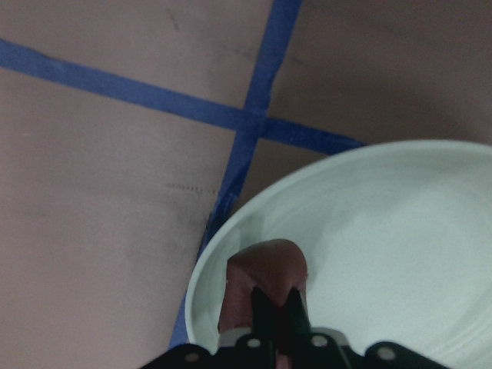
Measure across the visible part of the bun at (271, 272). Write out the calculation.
Physical size ≈ 4.0 cm
Opposite edges: (223, 301), (303, 255)
Apparent size = √((303 - 223)² + (301 - 255)²) = 92 px
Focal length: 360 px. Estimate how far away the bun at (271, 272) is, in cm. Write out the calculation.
Depth = focal length · physical size / apparent size = 360 · 4.0 / 92 = 15.7 cm
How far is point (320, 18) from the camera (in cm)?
13.3
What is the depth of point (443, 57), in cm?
14.0
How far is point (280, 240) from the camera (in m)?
0.164
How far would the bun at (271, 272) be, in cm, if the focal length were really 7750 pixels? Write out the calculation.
Depth = focal length · physical size / apparent size = 7750 · 4.0 / 92 = 337.0 cm
